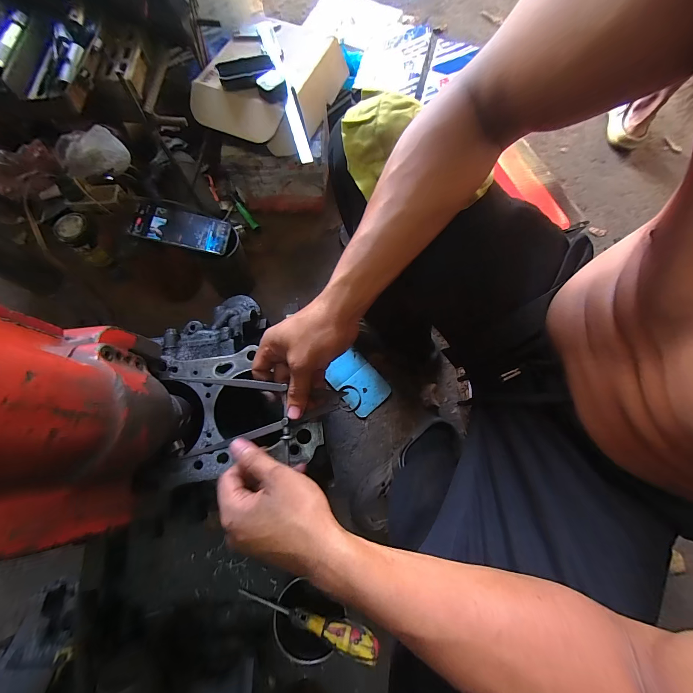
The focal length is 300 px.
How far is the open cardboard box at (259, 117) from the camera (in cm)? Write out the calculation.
Opposite edges: (205, 68), (326, 118)
Actual size across the view ≈ 27.1 cm
Apparent size = √((326 - 205)² + (118 - 68)²) = 131 px
Depth = focal length × actual size / apparent size = 300 × 27.1 / 131 = 62.1 cm
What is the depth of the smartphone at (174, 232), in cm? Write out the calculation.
Opposite edges: (135, 215), (230, 238)
Actual size across the view ≈ 18.3 cm
Apparent size = √((230 - 135)² + (238 - 215)²) = 98 px
Depth = focal length × actual size / apparent size = 300 × 18.3 / 98 = 56.0 cm
